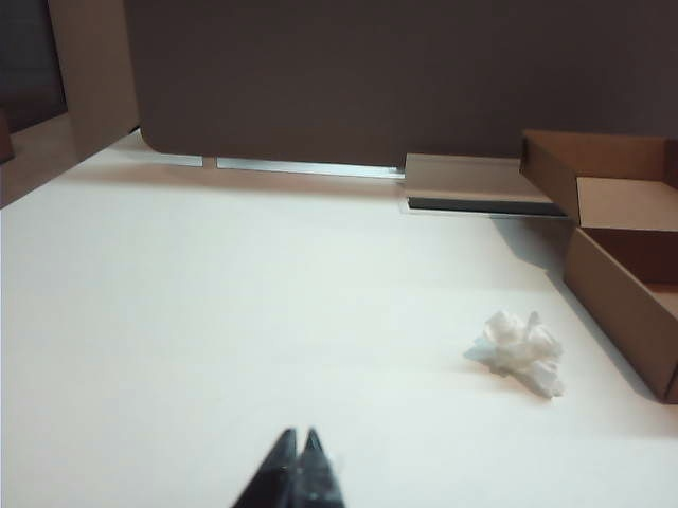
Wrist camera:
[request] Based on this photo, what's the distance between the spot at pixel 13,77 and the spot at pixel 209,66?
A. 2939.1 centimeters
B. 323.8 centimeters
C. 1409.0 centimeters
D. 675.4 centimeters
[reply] B.
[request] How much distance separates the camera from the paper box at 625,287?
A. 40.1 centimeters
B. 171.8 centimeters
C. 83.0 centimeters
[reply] A.
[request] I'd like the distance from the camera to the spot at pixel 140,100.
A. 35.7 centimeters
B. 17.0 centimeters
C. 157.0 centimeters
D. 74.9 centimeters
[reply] D.
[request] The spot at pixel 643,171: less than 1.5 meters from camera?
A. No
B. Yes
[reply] B.
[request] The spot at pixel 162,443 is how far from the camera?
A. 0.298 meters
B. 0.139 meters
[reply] A.
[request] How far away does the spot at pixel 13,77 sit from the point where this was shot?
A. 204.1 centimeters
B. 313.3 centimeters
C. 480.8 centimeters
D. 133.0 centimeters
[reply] B.
